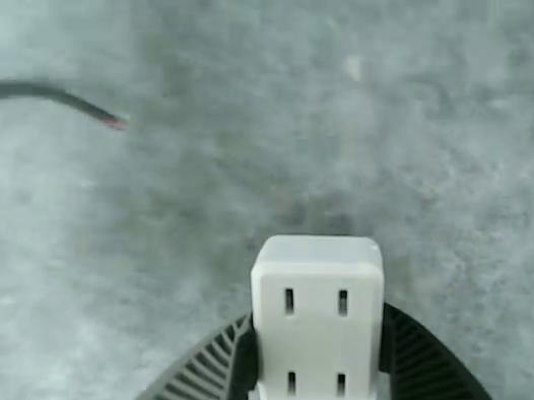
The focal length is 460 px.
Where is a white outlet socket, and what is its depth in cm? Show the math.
Position in the image: (318, 279)
Endpoints: (258, 340), (380, 340)
Size in pixels = 380 - 258 = 122 px
Real size ≈ 3.0 cm
Distance from the camera = focal length * real size / size in pixels = 460 * 3.0 / 122 = 11.3 cm
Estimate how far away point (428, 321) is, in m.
0.15
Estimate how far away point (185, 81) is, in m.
0.13
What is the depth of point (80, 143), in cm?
13.6
